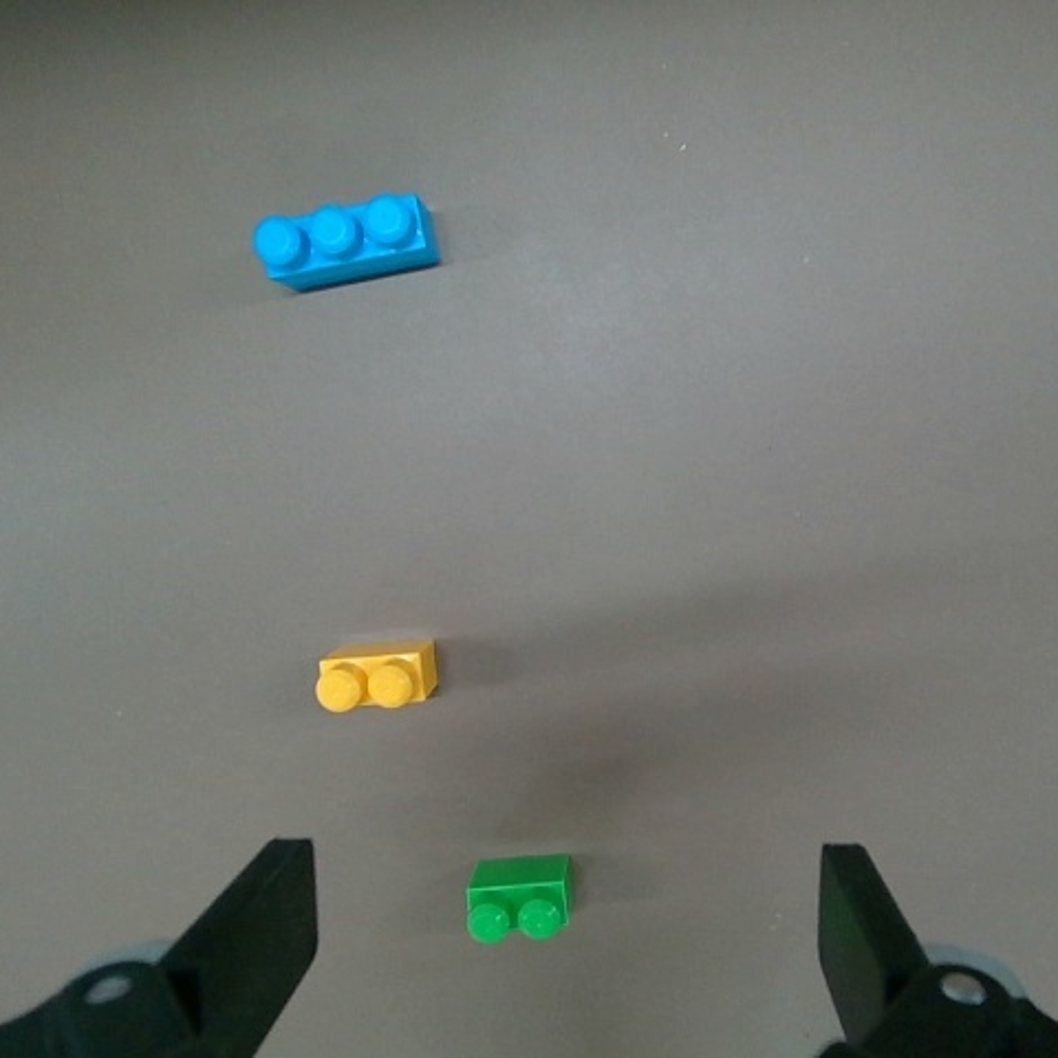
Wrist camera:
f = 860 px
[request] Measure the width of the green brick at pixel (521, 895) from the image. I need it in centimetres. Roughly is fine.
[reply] 7 cm.
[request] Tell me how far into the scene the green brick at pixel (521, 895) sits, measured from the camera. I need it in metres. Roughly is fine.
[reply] 0.53 m.
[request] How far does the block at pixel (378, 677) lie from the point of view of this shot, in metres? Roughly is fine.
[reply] 0.51 m.
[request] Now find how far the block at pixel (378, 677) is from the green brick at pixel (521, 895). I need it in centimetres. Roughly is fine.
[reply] 16 cm.
